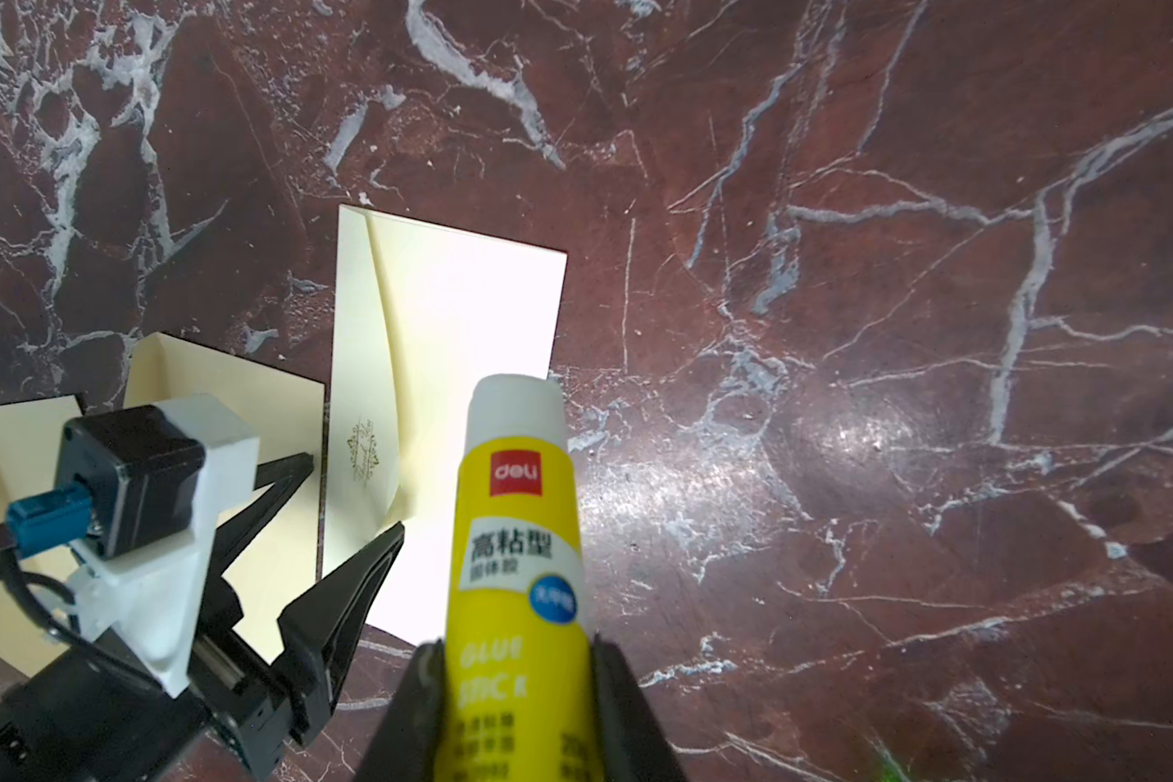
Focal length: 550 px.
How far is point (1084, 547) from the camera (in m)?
0.205
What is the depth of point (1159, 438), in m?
0.189
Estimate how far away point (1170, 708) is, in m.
0.210
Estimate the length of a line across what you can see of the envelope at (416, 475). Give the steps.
Real span ~ 22.0 cm
Opposite edges: (392, 634), (454, 228)
Span in the image = sqrt((454 - 392)**2 + (634 - 228)**2) = 411 px
